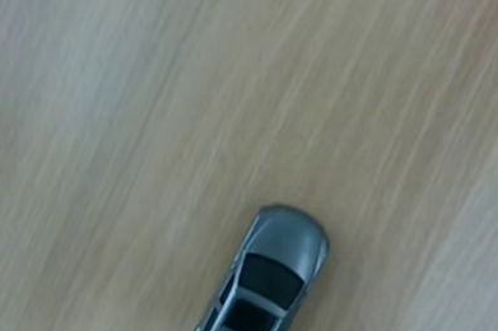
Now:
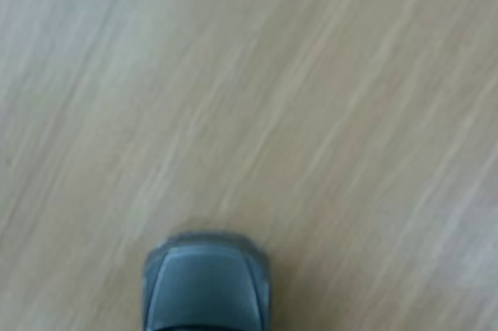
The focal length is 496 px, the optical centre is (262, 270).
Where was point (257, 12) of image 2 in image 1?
[267, 54]
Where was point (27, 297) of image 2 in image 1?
[121, 253]
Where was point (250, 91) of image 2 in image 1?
[265, 102]
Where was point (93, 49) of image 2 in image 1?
[166, 84]
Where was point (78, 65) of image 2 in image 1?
[156, 94]
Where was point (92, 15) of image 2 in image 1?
[165, 64]
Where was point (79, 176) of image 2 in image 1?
[157, 165]
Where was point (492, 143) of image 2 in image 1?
[418, 121]
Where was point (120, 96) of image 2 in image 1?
[183, 111]
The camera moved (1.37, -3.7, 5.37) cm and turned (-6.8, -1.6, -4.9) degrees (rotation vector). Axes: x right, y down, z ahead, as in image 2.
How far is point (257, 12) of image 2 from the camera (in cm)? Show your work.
In image 1: (267, 54)
Lens distortion: small
With the camera's turn undone = (267, 54) rotated by (6.8, 1.6, 4.9) degrees = (304, -19)
Disparity in x = 304 - 257 = 47 px
Pixels from centre = 304 - 262 = 42 px
Depth = (focal length * move right - pixels from centre * move ahead) / disparity = (496 * 1.37 - 42 * 5.37) / 47 = (679.52 - 225.54) / 47 = 453.98 / 47 = 9.7 cm
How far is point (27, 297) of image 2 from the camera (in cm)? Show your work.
In image 1: (121, 253)
Lens distortion: small
With the camera's turn undone = (121, 253) rotated by (6.8, 1.6, 4.9) degrees = (139, 182)
Disparity in y = 182 - 297 = -115 px
Pixels from centre = 182 - 270 = -88 px
Depth = (focal length * move down - pixels from centre * move ahead) / disparity = (496 * (-3.7) - (-88) * 5.37) / (-115) = (-1835.2 - (-472.56)) / (-115) = -1362.64 / (-115) = 11.8 cm
